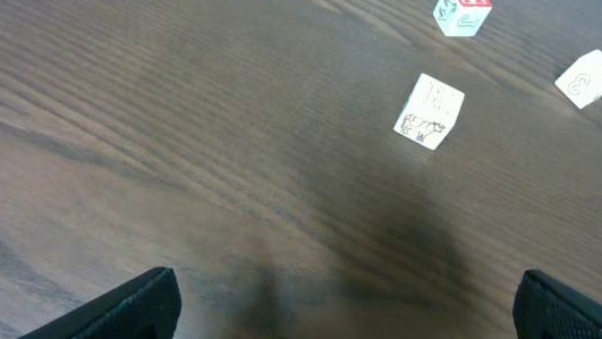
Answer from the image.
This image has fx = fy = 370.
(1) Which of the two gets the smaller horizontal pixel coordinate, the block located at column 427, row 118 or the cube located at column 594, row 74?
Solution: the block
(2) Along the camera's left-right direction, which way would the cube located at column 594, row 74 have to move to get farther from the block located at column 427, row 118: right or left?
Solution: right
